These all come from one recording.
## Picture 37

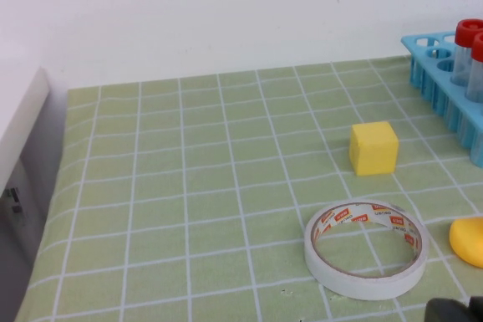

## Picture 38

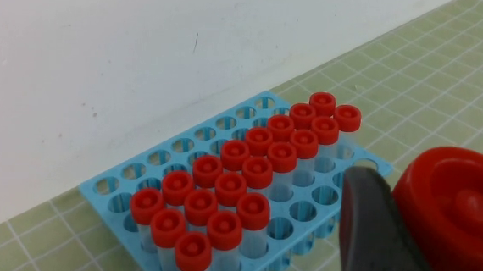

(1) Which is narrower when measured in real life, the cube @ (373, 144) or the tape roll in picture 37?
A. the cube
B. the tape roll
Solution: A.
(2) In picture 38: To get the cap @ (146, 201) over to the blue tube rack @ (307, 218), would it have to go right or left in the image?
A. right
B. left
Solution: A.
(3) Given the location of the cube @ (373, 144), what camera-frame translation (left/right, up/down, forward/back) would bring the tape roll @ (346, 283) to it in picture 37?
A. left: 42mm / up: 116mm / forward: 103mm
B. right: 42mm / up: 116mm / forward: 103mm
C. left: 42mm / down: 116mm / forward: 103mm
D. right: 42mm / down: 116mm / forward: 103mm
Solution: B.
